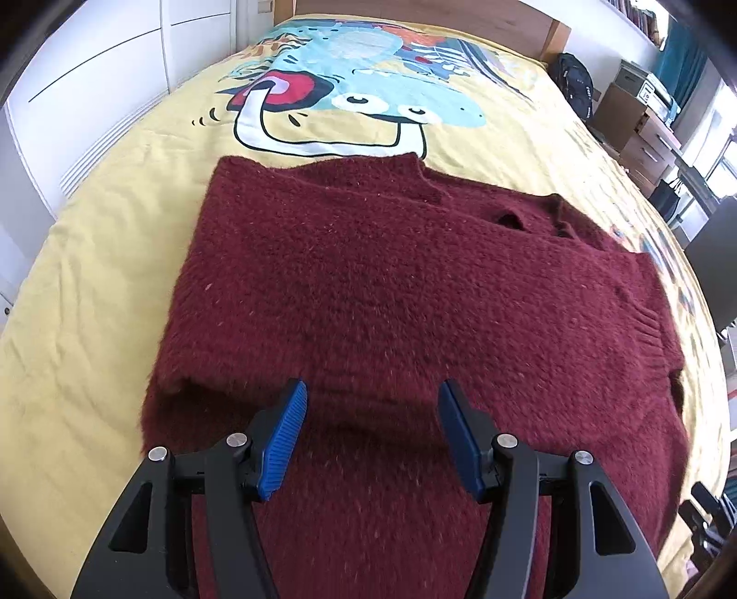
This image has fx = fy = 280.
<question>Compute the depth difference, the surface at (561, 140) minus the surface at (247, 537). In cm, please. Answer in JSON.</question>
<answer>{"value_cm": 44.3}</answer>
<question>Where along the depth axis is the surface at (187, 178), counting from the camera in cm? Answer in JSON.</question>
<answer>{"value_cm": 24.9}</answer>
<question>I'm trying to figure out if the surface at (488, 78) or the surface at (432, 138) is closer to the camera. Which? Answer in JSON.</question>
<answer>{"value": "surface at (432, 138)"}</answer>
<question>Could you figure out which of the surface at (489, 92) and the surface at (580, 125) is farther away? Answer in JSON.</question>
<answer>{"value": "surface at (580, 125)"}</answer>
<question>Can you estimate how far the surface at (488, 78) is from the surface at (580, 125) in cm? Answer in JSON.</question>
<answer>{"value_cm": 44.9}</answer>
